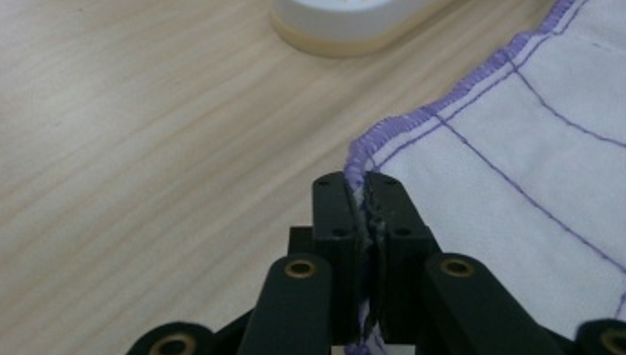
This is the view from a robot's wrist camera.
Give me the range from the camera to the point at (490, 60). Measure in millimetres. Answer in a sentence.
The camera is 175 mm from the point at (490, 60).

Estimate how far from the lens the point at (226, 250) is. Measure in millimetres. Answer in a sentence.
The depth is 131 mm.

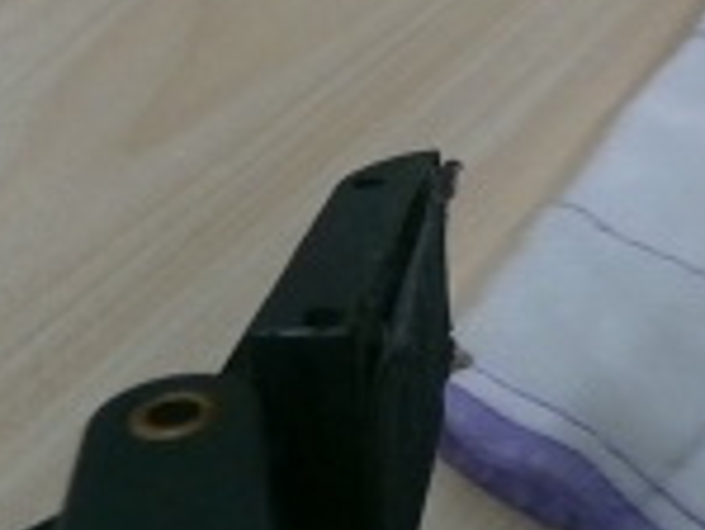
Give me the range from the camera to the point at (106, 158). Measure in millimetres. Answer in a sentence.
The camera is 205 mm from the point at (106, 158).

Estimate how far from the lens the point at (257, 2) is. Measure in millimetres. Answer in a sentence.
The depth is 219 mm.

